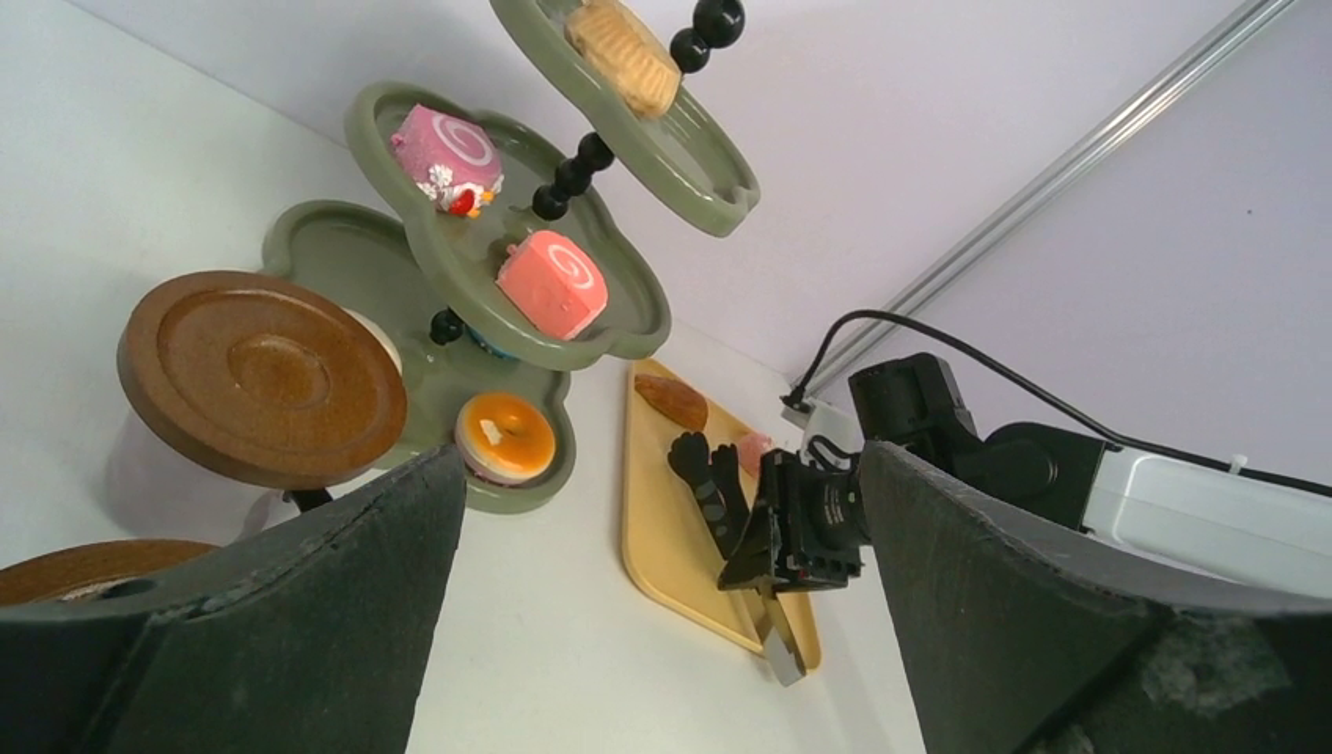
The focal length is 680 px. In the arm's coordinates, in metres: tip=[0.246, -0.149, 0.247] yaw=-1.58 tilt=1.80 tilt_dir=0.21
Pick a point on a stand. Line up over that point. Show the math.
Stand: pixel (472, 253)
Spot straight below the gripper: below the picture
Offset right in the picture ≈ -0.049 m
Offset up in the picture ≈ 0.240 m
Picture right, in the arm's axes = (cos(yaw), sin(yaw)) = (cos(-1.58), sin(-1.58)) = (-0.009, -1.000)
Picture up, in the arm's axes = (-sin(yaw), cos(yaw)) = (1.000, -0.009)
Move = offset right · picture right + offset up · picture up = -0.049 · (-0.009, -1.000) + 0.240 · (1.000, -0.009) = (0.240, 0.047) m
Target = tip + move = (0.246, -0.149) + (0.240, 0.047) = (0.486, -0.102) m
Distance to move = √(0.240² + 0.047²) = 0.245 m
Lined up to begin with (within 0.02 m)? 0.245 ≥ 0.02, so no
